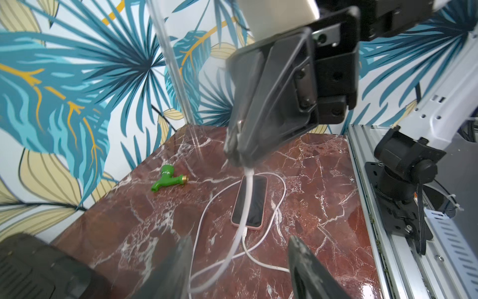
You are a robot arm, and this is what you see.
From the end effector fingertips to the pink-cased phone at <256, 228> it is 11.9 inches.
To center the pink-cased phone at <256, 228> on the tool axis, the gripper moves 1.6 inches to the right and 9.0 inches down.
